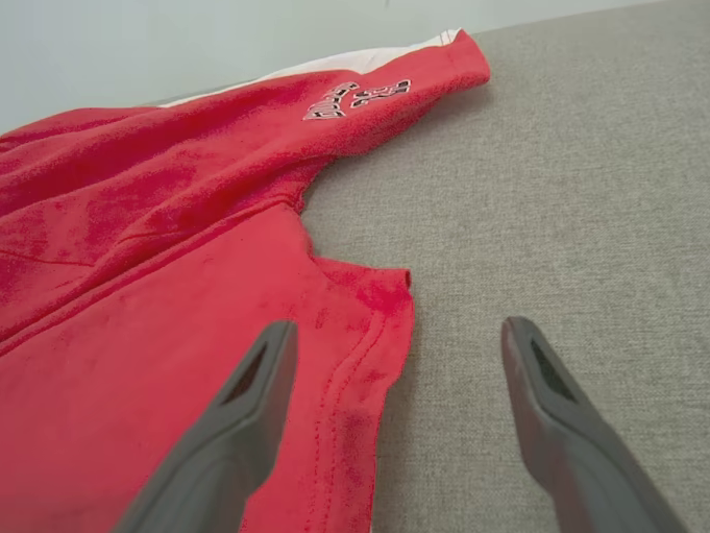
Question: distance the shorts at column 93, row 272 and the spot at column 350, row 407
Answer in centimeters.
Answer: I get 14.9cm.

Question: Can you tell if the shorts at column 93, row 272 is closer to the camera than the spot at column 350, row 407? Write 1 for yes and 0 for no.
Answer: 0

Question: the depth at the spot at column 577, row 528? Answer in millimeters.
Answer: 65mm.

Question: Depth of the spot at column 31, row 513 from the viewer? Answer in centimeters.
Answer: Roughly 17.1cm.

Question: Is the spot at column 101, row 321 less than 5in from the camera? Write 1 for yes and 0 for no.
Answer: 0

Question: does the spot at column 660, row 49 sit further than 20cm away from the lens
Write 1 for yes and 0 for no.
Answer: 1

